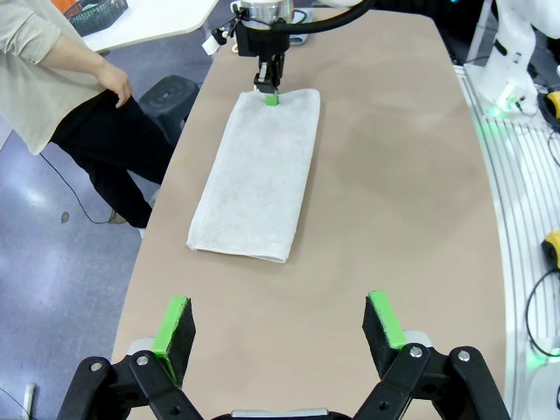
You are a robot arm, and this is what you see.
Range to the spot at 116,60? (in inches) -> 96.9 inches.
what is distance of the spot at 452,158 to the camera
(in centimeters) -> 51.1 centimeters.
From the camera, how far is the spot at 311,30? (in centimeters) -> Roughly 41.3 centimeters from the viewpoint.
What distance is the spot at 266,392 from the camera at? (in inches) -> The depth is 15.0 inches.
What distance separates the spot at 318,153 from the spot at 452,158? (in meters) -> Straight line: 0.248 meters.
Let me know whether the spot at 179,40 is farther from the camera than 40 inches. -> yes
